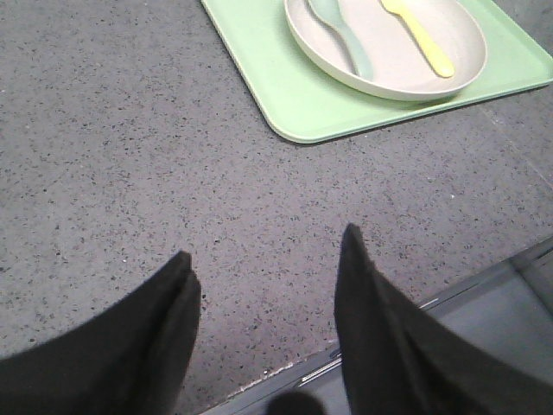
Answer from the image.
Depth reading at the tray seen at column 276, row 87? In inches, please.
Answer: The tray seen at column 276, row 87 sits about 16.2 inches away.
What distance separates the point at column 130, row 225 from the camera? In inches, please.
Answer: I'd estimate 12.1 inches.
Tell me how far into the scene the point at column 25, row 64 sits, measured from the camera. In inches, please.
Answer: 14.7 inches from the camera.
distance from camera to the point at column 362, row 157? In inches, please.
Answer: It's 15.1 inches away.
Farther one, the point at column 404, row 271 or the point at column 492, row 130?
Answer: Probably the point at column 492, row 130.
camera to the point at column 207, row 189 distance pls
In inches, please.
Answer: I'd say 13.2 inches.
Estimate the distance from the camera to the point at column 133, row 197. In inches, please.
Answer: It's roughly 12.6 inches from the lens.
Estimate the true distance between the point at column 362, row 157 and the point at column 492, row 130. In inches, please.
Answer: Approximately 6.2 inches.
